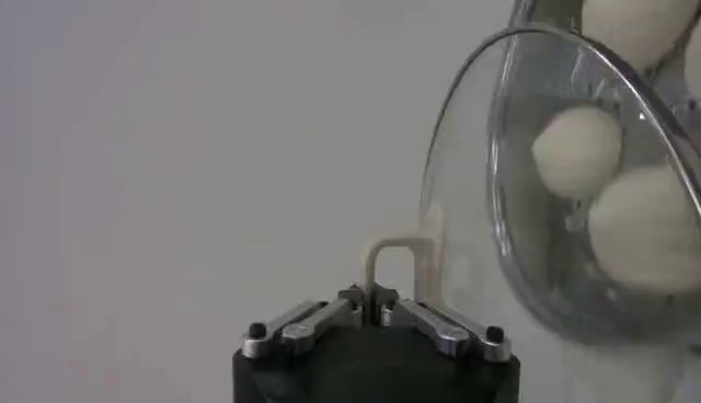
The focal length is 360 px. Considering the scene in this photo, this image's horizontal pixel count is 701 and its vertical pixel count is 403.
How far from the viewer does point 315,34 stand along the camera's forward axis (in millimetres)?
503

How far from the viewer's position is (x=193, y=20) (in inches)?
19.82

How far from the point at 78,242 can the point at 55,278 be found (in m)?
0.064

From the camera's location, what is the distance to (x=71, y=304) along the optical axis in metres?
0.527

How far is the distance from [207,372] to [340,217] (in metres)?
0.310

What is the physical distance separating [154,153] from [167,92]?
8.9 cm

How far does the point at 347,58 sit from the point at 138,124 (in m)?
0.312

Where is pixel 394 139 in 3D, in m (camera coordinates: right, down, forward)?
(0.068, -0.090, 0.525)

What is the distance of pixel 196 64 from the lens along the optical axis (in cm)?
50.8

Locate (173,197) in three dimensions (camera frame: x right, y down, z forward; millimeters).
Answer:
(-253, -6, 522)

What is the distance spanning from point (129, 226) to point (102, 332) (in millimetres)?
166

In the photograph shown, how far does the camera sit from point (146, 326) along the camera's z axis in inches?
21.03

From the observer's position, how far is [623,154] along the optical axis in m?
0.275

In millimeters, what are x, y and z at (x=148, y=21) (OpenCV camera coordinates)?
(-279, -252, 501)

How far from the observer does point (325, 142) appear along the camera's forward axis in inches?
20.56

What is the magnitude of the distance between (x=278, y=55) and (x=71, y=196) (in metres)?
0.359

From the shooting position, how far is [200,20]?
504 mm

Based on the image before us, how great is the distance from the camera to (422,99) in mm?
519
